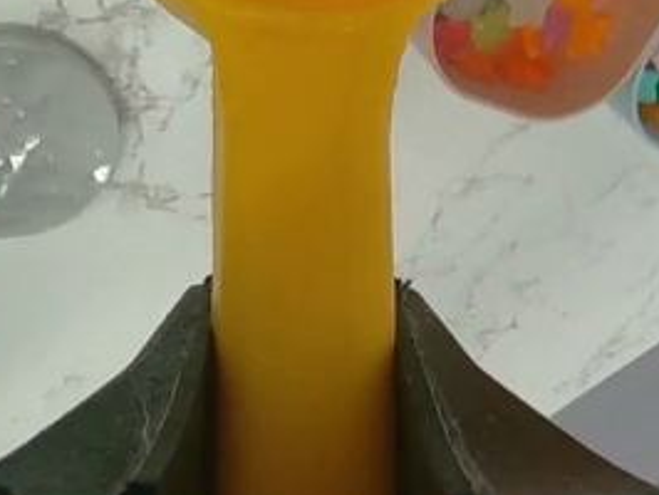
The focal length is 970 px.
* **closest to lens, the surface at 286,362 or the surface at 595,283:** surface at 286,362
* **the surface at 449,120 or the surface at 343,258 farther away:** surface at 449,120
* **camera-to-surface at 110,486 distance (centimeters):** 7.6
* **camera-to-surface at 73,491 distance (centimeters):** 7.5
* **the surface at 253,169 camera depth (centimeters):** 11.3
